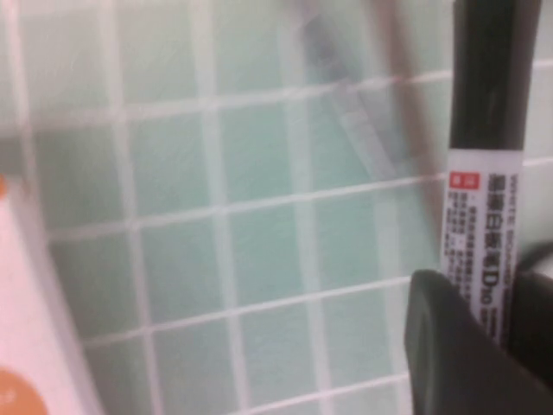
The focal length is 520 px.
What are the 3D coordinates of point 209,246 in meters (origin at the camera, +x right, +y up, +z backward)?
(-0.027, -0.015, -0.236)

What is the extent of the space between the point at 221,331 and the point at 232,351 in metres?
0.011

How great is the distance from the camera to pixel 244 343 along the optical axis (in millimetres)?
244

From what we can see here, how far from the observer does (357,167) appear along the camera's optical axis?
9.68 inches

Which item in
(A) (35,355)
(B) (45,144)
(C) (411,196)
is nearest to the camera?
(A) (35,355)

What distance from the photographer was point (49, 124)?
0.221 metres

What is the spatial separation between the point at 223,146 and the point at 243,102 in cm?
2.2

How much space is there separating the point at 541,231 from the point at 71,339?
225 millimetres

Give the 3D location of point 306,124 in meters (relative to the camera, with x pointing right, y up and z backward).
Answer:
(0.017, 0.041, -0.240)

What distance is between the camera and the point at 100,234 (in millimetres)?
228

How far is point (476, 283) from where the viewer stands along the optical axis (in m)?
0.101

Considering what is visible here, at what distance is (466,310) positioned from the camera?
93mm

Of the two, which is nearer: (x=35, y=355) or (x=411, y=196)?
(x=35, y=355)

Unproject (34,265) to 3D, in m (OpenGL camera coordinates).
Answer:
(-0.084, -0.019, -0.188)

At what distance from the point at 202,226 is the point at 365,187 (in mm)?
79

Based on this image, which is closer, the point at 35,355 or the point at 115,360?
the point at 35,355

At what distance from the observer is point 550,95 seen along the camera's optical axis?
0.260 metres

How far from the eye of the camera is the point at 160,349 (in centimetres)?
23.7

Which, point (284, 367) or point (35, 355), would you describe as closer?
point (35, 355)

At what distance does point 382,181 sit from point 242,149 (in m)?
0.069

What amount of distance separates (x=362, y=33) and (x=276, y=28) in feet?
0.131

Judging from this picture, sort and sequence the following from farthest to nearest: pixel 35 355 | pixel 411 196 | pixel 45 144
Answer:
pixel 411 196 > pixel 45 144 > pixel 35 355

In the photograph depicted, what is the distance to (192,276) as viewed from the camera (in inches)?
9.30
